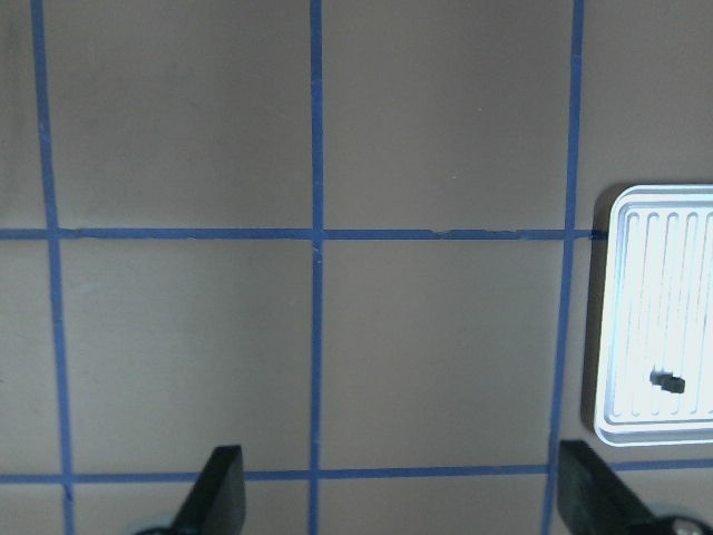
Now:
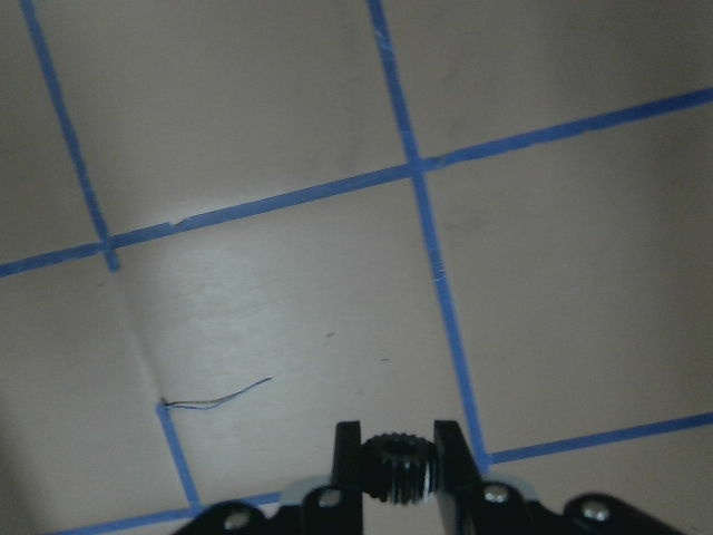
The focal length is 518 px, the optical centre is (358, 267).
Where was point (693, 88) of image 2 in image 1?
[272, 226]
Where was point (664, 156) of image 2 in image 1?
[245, 270]
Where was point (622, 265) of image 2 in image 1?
[205, 345]
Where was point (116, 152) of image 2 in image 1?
out of view
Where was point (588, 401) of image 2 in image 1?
[167, 448]
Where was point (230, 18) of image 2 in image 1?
out of view
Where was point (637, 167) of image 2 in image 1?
[225, 274]
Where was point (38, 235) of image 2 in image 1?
out of view
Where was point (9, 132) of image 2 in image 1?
out of view
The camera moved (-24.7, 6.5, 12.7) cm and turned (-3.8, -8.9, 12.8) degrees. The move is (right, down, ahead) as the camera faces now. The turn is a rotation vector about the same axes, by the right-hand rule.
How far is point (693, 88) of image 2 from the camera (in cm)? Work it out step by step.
In image 1: (272, 226)
Lens distortion: small
Without the rotation = (272, 226) rotated by (3.8, 8.9, -12.8) degrees = (342, 203)
Parallax in x = 342 - 693 = -351 px
Pixels from centre = 342 - 358 = -16 px
Depth = (focal length * move right - pixels from centre * move ahead) / parallax = (518 * (-24.7) - (-16) * 12.7) / (-351) = (-12794.6 - (-203.2)) / (-351) = -12591.4 / (-351) = 35.9 cm
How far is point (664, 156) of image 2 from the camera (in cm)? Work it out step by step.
In image 1: (245, 270)
Lens distortion: small
Without the rotation = (245, 270) rotated by (3.8, 8.9, -12.8) degrees = (326, 252)
Parallax in x = 326 - 664 = -338 px
Pixels from centre = 326 - 358 = -32 px
Depth = (focal length * move right - pixels from centre * move ahead) / parallax = (518 * (-24.7) - (-32) * 12.7) / (-338) = (-12794.6 - (-406.4)) / (-338) = -12388.2 / (-338) = 36.7 cm
